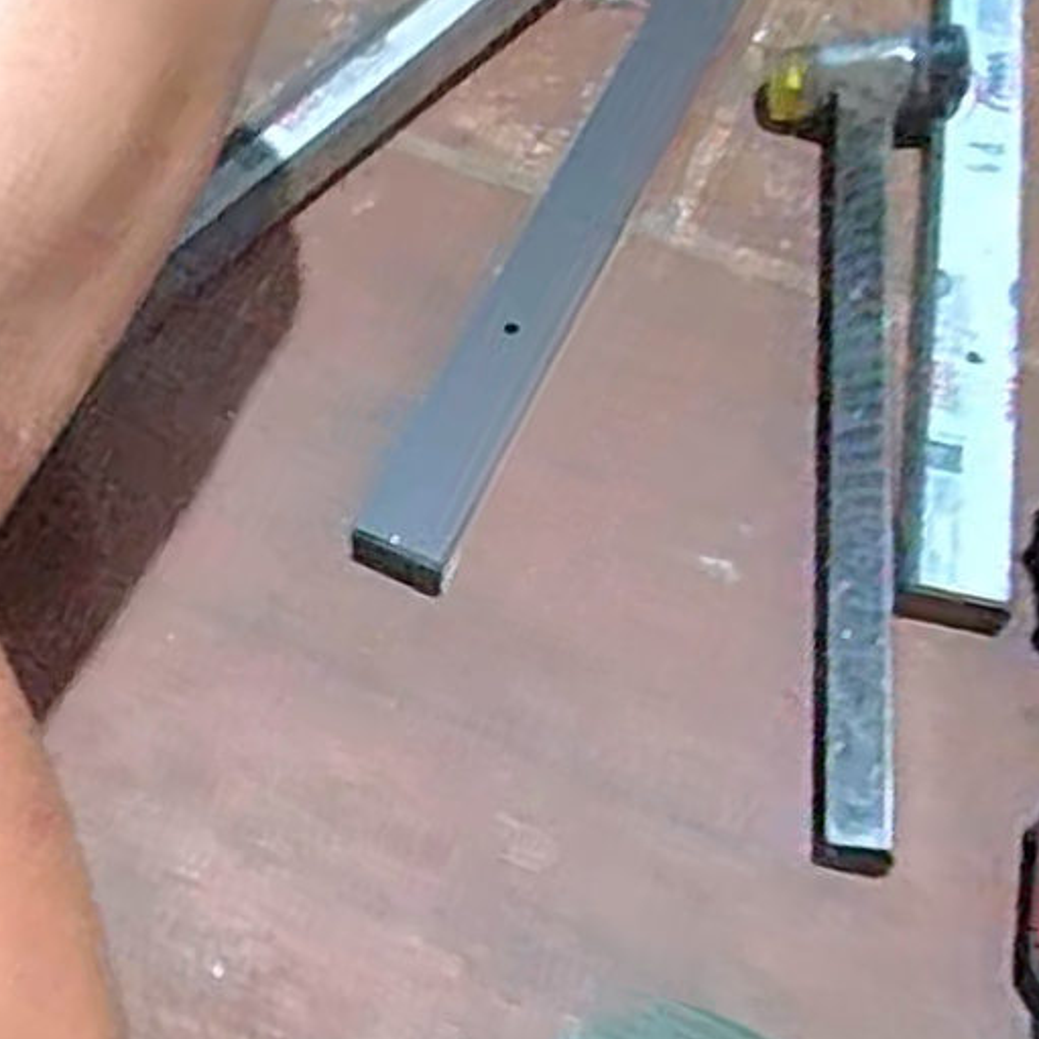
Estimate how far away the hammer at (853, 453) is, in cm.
54.4
